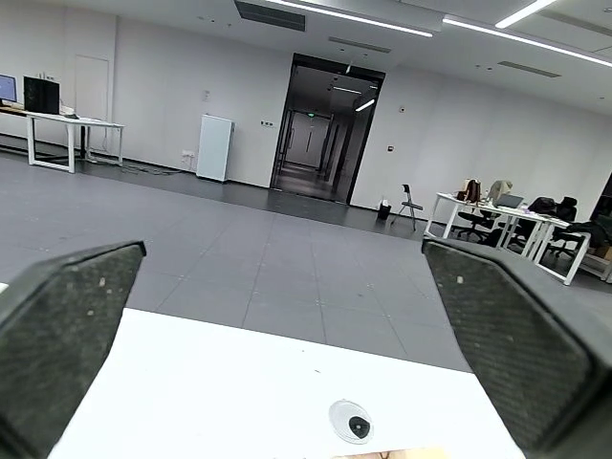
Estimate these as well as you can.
Q: Is it the case that the point at (427, 238) is closer to the camera than the point at (505, 273)? Format: JSON
A: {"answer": false}
Q: Would you say the point at (560, 334) sits under 10 centimeters away from the camera? Format: JSON
A: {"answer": true}
Q: I'd like the distance from the camera to the point at (182, 434). [cm] Format: JSON
A: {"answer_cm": 31.3}
